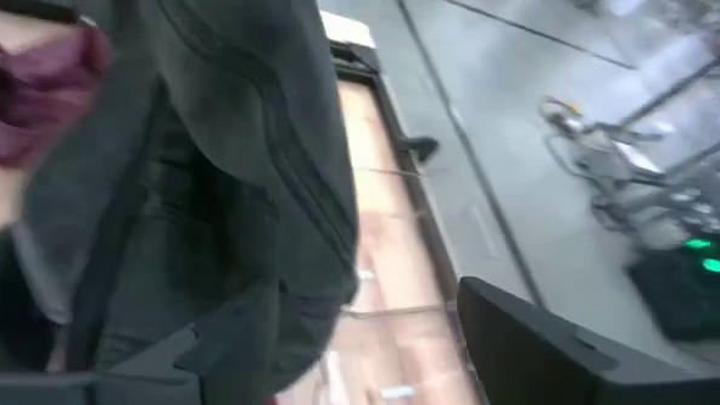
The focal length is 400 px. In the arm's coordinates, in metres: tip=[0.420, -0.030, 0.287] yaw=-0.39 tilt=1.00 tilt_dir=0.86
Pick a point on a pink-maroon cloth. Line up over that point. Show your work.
Pink-maroon cloth: at (17, 95)
Going straight down, the gripper lands at: (296, 338)
Error right in the picture ~ -0.205 m
Error up in the picture ~ 0.242 m
Picture right, in the arm's axes = (cos(yaw), sin(yaw)) = (cos(-0.39), sin(-0.39)) = (0.925, -0.380)
Picture up, in the arm's axes = (-sin(yaw), cos(yaw)) = (0.380, 0.925)
Move = error right * picture right + error up * picture up = -0.205 * (0.925, -0.380) + 0.242 * (0.380, 0.925) = (-0.098, 0.302) m
New position = tip + move = (0.420, -0.030) + (-0.098, 0.302) = (0.322, 0.272) m
Length of the move = sqrt((-0.098)**2 + 0.302**2) = 0.318 m
Lined up before moving (within 0.02 m)? 0.318 >= 0.02, so no
